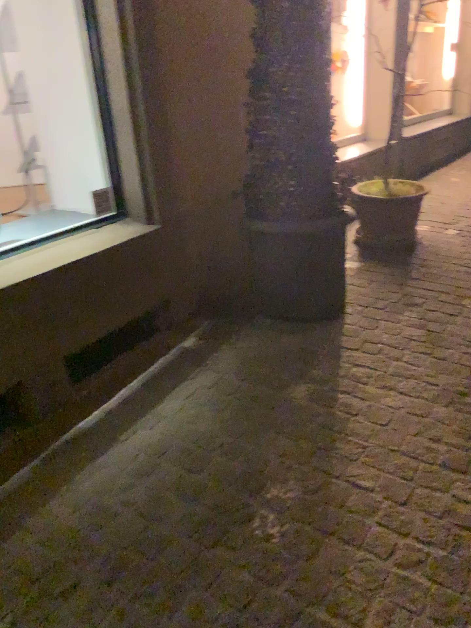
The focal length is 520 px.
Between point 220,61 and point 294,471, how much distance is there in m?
2.01

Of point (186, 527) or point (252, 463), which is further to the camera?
point (252, 463)

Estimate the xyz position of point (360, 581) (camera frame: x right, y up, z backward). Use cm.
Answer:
(34, -73, -139)

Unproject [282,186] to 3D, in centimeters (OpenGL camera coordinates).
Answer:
(23, 57, -247)

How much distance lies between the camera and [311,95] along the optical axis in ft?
7.53

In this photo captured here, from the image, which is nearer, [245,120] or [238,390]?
[238,390]

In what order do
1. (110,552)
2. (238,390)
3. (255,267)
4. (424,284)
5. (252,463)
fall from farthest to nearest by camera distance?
(424,284), (255,267), (238,390), (252,463), (110,552)

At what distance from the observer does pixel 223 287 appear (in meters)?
2.97

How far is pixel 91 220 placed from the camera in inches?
96.7

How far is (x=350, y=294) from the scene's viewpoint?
2.85 m

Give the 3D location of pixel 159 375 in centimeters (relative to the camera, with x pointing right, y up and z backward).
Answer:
(-33, -30, -232)

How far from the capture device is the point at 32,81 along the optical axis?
277cm

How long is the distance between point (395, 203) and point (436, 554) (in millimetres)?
2484

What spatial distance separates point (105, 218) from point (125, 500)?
133cm

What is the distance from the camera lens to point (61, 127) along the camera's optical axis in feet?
8.50

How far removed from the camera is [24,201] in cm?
344

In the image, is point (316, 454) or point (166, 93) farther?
point (166, 93)

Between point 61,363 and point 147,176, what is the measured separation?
0.93 meters

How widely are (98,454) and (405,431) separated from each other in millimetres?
1118

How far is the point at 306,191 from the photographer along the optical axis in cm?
245

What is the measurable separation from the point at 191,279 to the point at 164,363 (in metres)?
0.57

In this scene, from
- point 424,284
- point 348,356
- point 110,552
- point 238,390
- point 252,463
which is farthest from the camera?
point 424,284

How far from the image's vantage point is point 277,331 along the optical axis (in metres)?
2.58
